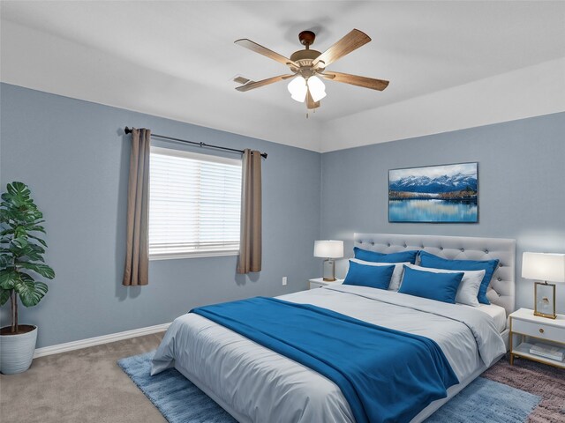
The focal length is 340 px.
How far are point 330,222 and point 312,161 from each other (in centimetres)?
102

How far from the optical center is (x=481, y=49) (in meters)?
3.08

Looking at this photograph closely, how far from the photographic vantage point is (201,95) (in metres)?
4.12

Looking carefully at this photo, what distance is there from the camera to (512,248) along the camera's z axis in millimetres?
3541

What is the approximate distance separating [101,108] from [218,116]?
1.34 m

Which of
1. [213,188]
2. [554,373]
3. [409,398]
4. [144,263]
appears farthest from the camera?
[213,188]

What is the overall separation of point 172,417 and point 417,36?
3.42 metres

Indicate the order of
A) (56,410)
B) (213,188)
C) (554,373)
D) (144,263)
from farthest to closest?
(213,188)
(144,263)
(554,373)
(56,410)

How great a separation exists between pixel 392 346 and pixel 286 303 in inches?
47.6

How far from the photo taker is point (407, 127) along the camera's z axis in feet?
14.7

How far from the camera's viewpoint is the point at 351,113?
16.3 feet

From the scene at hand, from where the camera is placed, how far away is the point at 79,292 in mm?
3385

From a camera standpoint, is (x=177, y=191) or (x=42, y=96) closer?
(x=42, y=96)

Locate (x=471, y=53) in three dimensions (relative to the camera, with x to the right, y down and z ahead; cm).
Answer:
(173, -145, 315)

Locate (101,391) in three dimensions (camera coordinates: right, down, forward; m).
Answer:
(-1.34, 1.34, 2.56)

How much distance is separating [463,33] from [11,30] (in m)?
3.77

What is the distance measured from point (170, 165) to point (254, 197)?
3.88ft

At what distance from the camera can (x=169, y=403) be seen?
2389 millimetres

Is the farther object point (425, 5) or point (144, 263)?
point (144, 263)

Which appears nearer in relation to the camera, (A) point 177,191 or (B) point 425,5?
(B) point 425,5

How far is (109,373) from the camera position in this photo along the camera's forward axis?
112 inches

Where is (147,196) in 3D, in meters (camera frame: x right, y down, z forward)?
(-1.47, -0.17, 3.76)

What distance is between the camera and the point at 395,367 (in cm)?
199
